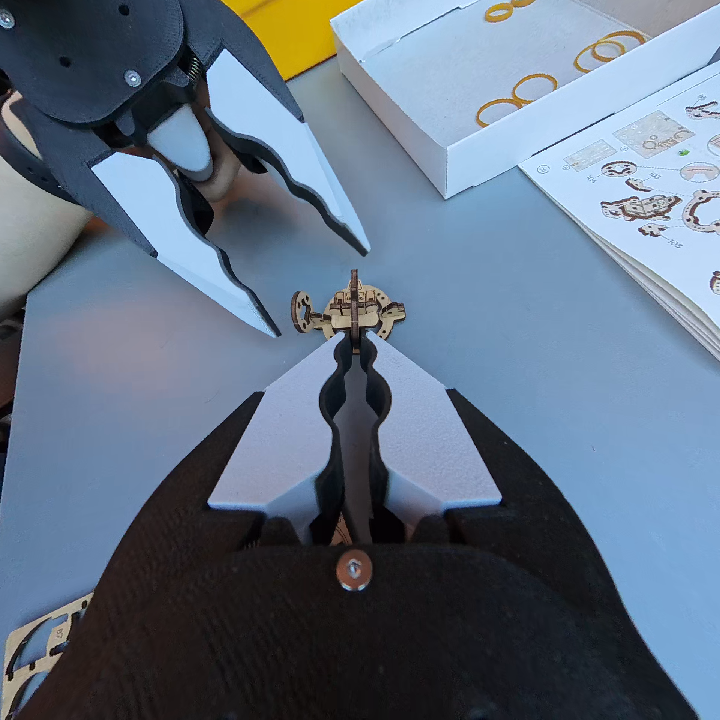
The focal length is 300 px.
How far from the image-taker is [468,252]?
0.172 m

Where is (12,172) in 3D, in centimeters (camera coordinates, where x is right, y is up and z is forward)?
(-22.9, 12.4, 20.0)

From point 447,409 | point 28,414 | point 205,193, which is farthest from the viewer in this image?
point 28,414

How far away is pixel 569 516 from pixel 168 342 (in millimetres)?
224

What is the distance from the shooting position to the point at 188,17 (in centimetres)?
12.4

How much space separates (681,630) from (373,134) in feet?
0.996

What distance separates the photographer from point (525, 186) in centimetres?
17.8

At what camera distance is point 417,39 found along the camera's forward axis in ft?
0.827

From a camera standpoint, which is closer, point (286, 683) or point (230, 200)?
point (286, 683)

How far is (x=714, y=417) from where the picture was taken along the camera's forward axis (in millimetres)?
119

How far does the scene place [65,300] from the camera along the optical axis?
0.242 meters

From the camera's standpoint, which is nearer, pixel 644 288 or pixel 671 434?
pixel 671 434

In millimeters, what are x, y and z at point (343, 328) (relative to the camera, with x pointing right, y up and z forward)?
(-8, 15, 143)

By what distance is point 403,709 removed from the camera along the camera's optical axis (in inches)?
1.47

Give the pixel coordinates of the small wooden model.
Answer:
[352, 311]

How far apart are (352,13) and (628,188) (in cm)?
24.2

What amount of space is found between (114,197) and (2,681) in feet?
0.779

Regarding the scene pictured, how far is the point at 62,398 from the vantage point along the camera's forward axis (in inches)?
8.08

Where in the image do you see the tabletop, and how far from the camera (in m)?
(506, 350), 0.147 m
